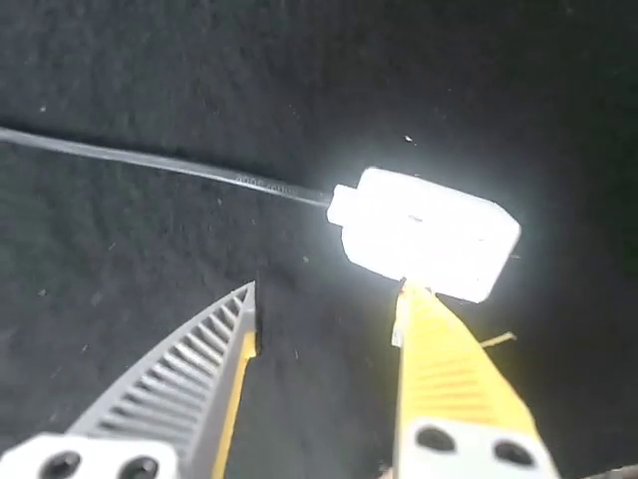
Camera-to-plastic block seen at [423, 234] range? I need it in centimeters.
13.7 centimetres
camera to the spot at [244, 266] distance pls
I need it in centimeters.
16.5 centimetres
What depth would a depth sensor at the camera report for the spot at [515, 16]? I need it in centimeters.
13.7 centimetres
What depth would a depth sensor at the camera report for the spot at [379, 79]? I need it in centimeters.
14.3 centimetres
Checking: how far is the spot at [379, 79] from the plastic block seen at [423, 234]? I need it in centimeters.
5.0 centimetres
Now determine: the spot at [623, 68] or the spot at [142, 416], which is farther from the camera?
the spot at [623, 68]
